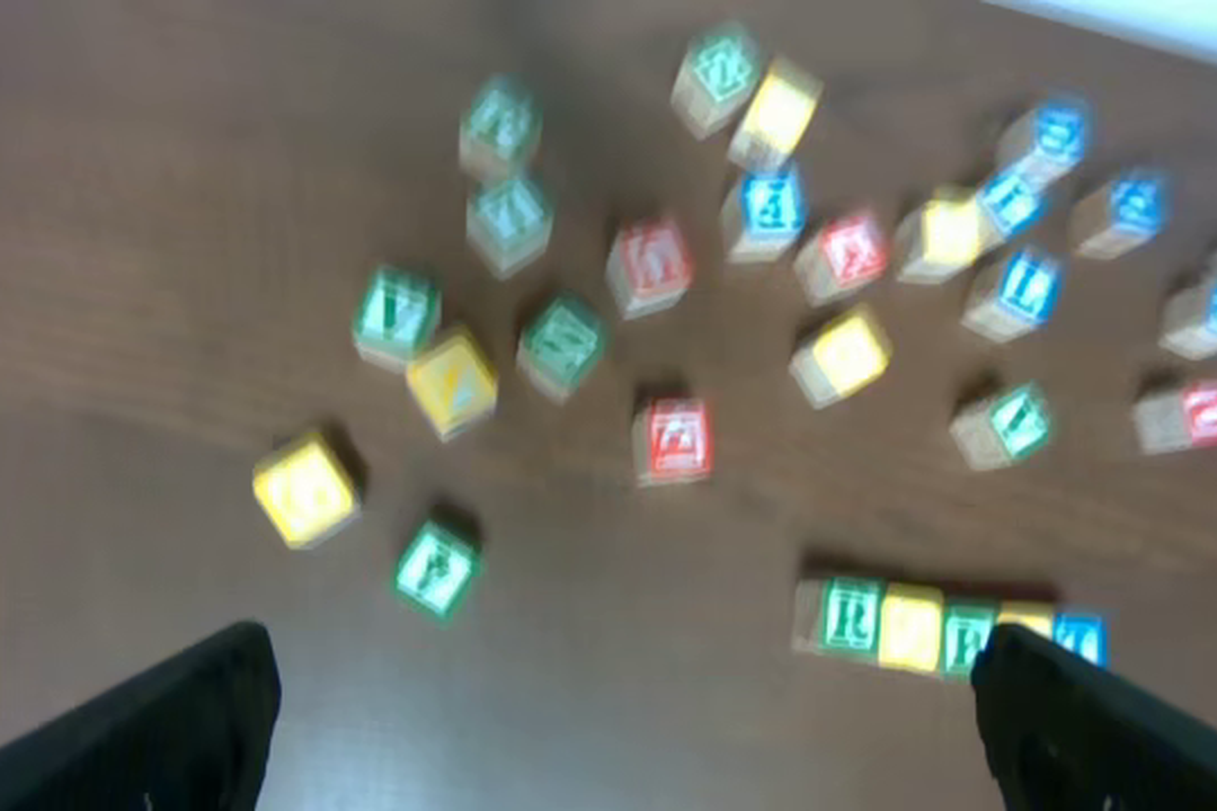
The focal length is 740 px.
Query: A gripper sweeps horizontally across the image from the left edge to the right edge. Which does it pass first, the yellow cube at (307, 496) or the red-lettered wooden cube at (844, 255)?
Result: the yellow cube
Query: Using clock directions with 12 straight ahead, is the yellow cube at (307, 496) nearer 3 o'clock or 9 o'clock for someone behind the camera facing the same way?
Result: 9 o'clock
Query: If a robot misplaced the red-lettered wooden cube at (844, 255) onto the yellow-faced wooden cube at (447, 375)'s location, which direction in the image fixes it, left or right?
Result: right
